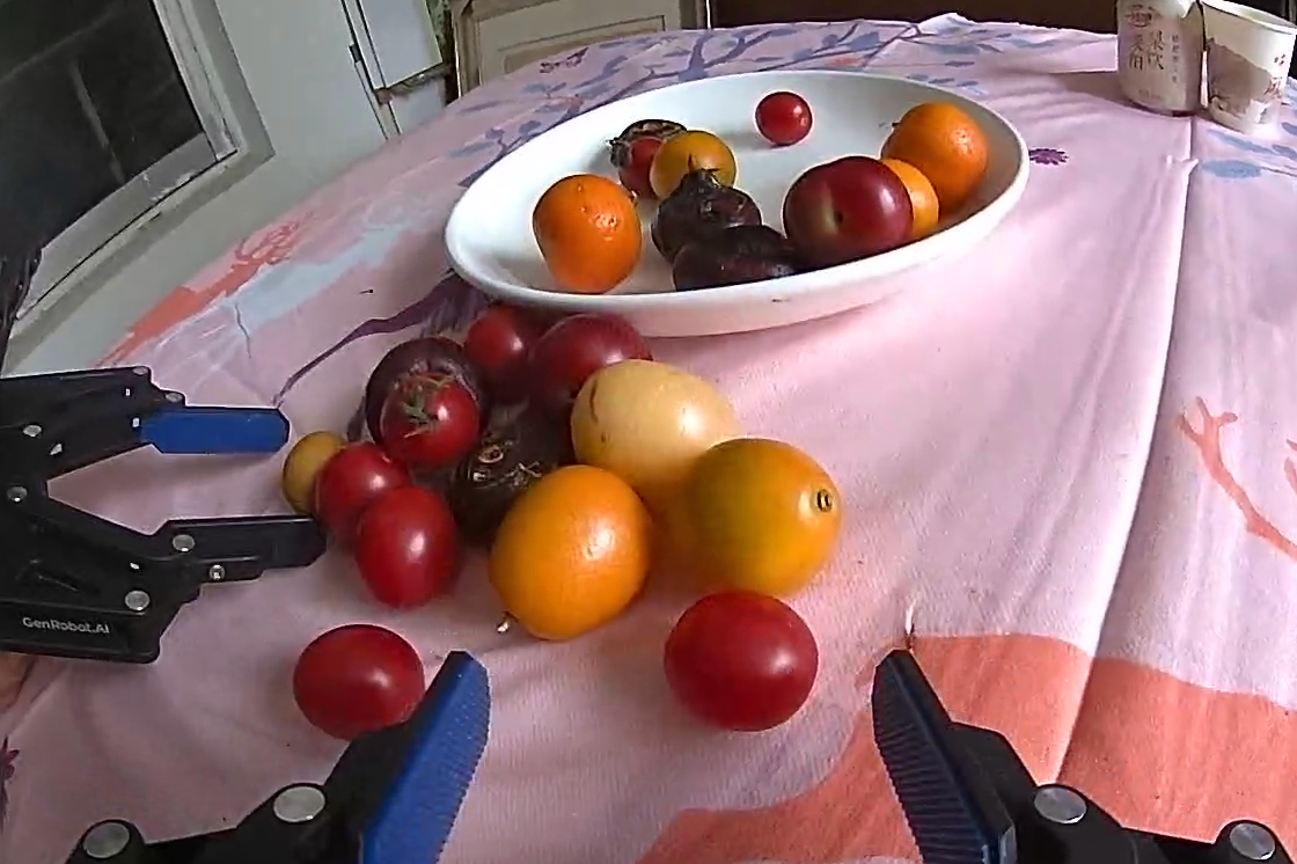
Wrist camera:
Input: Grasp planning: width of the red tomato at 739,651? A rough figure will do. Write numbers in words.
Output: Three centimetres
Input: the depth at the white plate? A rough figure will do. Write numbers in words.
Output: Thirty-six centimetres
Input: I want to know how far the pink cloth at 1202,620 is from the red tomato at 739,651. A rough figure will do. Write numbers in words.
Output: Eleven centimetres
